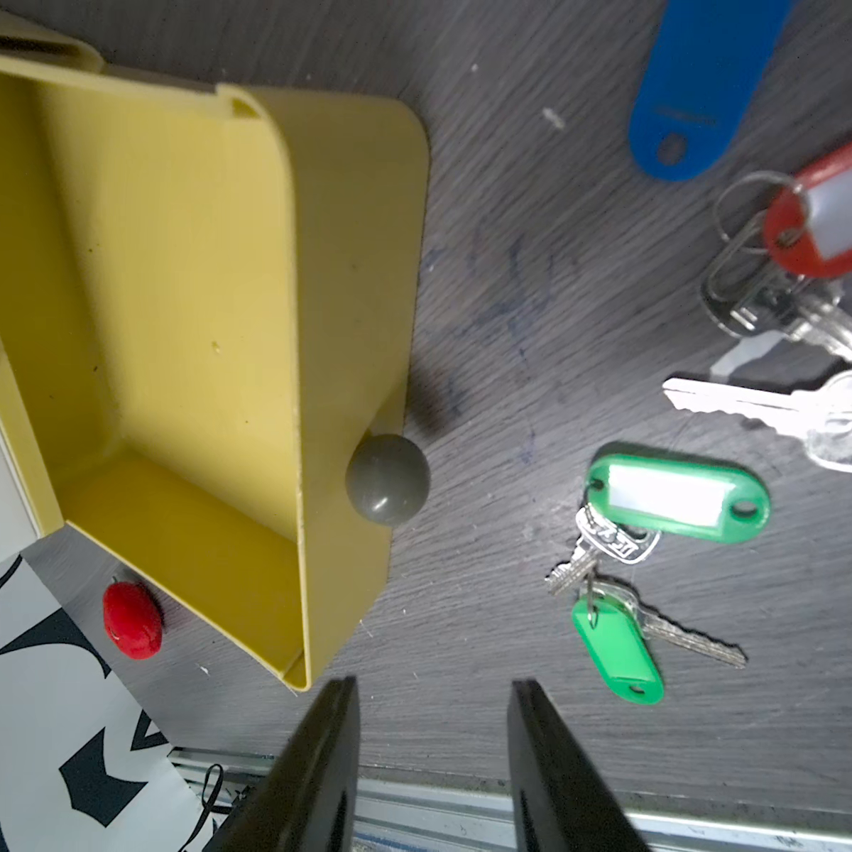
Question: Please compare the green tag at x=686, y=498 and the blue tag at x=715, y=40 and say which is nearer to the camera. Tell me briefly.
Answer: I'd say the blue tag.

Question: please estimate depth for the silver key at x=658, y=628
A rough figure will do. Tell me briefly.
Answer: 17 centimeters, roughly.

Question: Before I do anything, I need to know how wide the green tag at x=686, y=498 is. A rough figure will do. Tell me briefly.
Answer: I'd estimate 2 centimeters.

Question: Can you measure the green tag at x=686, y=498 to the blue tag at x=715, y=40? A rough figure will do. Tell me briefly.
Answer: My estimate is 10 centimeters.

